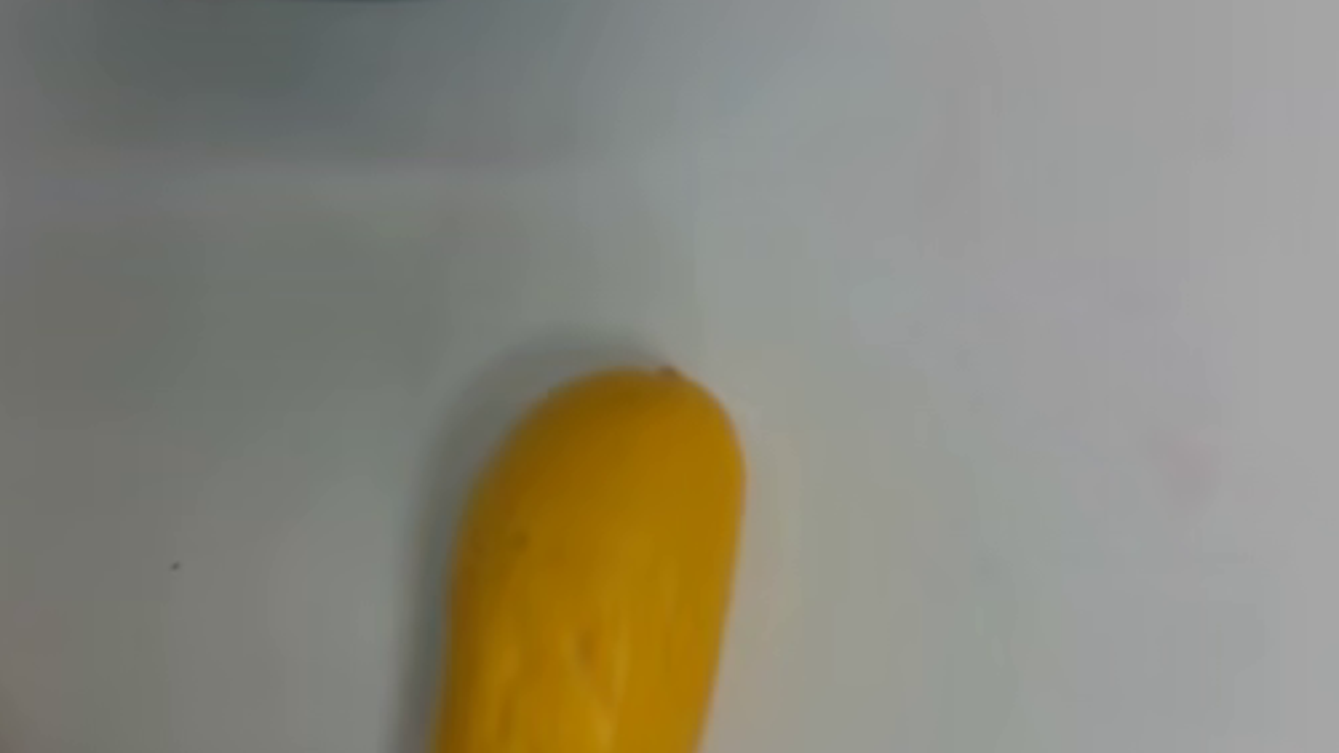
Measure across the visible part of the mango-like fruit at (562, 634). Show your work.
Physical size ≈ 5.1 cm
Opposite edges: (446, 617), (718, 659)
Size in the image = √((718 − 446)² + (659 − 617)²) = 275 px
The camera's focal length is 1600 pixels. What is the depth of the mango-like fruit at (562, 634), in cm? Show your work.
Depth = focal length × physical size / size in the image = 1600 × 5.1 / 275 = 29.7 cm
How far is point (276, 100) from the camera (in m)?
0.34
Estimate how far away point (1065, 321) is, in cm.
32.0
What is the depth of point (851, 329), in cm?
32.4
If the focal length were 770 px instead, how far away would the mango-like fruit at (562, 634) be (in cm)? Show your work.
Depth = focal length × physical size / size in the image = 770 × 5.1 / 275 = 14.3 cm
